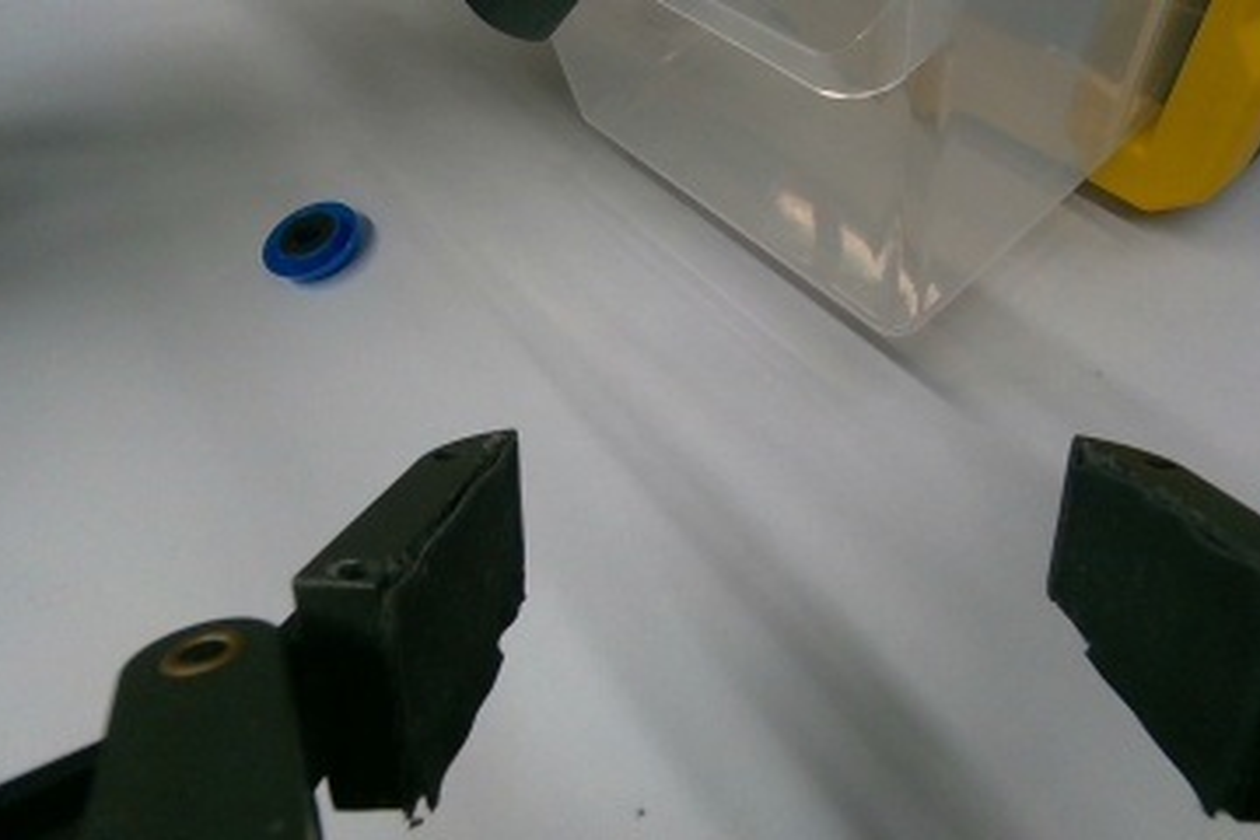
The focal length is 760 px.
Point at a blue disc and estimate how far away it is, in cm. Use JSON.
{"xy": [313, 243], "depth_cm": 22.4}
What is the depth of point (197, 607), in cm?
17.6
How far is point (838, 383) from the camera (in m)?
0.18
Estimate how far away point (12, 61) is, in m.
0.31
